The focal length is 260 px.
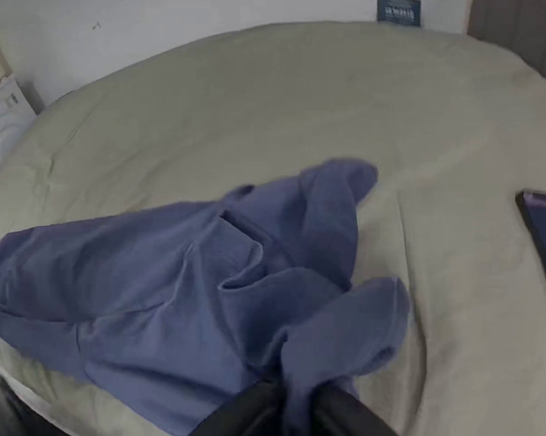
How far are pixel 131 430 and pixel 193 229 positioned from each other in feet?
0.600

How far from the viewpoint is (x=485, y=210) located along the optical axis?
0.181 meters

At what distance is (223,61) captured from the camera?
0.515 m

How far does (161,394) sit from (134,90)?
2.093ft

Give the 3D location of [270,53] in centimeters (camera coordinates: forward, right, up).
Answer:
(49.9, -1.2, 36.6)

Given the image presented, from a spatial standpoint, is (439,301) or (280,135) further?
(280,135)

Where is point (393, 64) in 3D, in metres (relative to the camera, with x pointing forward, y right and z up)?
(0.378, 0.203, 0.284)

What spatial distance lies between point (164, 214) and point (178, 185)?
0.040 meters

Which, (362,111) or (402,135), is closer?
(402,135)

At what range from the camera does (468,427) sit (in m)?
0.090

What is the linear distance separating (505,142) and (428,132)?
114 millimetres

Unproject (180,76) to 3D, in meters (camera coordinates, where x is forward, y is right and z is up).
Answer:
(0.505, -0.210, 0.319)

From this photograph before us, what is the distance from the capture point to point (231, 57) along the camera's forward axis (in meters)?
0.527

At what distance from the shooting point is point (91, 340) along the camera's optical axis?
183 mm

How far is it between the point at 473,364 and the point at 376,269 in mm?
100

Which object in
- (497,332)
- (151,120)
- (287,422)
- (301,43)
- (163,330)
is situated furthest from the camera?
(301,43)

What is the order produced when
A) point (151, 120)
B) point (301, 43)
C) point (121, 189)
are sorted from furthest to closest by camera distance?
point (301, 43) → point (151, 120) → point (121, 189)

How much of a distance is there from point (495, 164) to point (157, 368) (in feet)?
1.260

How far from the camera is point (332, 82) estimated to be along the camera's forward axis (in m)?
0.346

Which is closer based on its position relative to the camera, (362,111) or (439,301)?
(439,301)

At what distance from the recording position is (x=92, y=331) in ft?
0.615

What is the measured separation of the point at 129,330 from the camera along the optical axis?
0.607ft

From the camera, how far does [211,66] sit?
0.508 m
